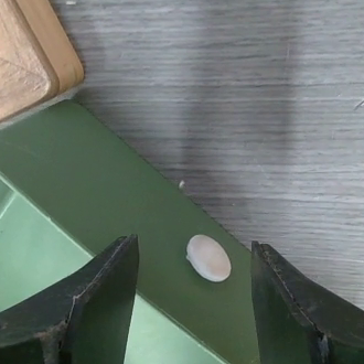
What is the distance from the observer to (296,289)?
0.315ft

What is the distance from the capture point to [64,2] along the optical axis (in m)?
0.183

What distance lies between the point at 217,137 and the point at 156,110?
0.030 meters

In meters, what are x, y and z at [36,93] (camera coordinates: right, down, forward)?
(-0.058, -0.035, 0.176)

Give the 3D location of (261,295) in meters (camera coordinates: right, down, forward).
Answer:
(0.022, 0.032, 0.119)

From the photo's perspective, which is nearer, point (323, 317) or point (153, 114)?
point (323, 317)

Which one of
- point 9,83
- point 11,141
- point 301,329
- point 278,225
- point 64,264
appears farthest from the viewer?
point 64,264

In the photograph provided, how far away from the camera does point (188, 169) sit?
20.1cm

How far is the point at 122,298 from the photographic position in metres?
0.122

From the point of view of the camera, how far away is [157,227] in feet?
0.584

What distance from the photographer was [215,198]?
203 millimetres

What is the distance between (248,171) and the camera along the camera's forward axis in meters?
0.193

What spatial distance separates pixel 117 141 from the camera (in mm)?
199

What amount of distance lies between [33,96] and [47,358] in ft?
0.440

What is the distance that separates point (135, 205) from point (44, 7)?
8.8 cm

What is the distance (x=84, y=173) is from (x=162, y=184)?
0.136 ft

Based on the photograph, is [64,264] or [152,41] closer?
[152,41]

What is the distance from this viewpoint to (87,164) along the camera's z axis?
17.4cm

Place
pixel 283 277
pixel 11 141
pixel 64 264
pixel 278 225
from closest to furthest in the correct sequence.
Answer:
pixel 283 277 → pixel 11 141 → pixel 278 225 → pixel 64 264

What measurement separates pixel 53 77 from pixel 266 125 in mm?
88

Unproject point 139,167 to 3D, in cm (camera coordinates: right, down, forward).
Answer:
(-1.9, -0.7, 19.7)

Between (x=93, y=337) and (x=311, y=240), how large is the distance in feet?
0.442

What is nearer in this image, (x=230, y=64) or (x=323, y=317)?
(x=323, y=317)
